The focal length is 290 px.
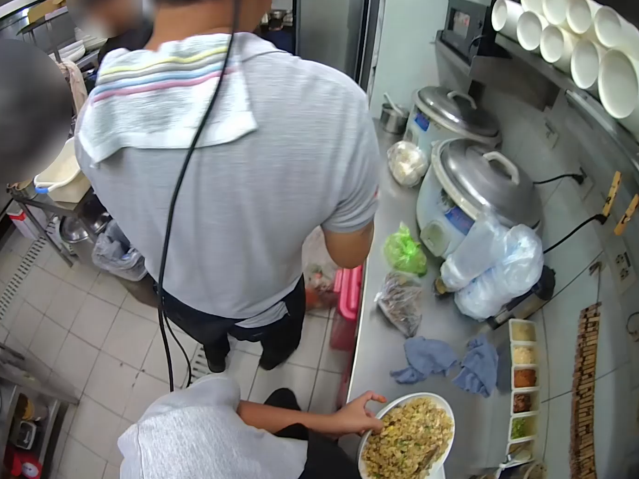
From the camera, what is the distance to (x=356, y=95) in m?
0.275

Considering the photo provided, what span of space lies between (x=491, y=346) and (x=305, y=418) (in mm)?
613

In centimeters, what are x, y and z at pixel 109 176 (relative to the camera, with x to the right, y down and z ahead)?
(-26.6, -8.1, 28.4)

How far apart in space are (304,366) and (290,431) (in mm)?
1052

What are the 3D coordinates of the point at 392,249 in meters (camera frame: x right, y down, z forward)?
(0.228, 0.032, 0.873)

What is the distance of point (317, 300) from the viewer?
148.9 centimetres

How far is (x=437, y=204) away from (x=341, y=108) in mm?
622

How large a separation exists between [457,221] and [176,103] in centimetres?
73.9

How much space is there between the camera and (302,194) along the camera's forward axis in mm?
300

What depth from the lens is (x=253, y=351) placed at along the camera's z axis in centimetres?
137.9

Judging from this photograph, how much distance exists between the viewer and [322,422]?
398mm

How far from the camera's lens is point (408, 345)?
683 mm

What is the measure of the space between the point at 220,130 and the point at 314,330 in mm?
1386

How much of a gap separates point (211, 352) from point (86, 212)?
858 millimetres

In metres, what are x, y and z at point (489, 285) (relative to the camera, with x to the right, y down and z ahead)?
(0.465, 0.125, 0.665)

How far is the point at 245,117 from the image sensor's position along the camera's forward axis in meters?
0.232

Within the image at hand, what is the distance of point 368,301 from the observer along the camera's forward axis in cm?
76.7

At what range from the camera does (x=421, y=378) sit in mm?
628
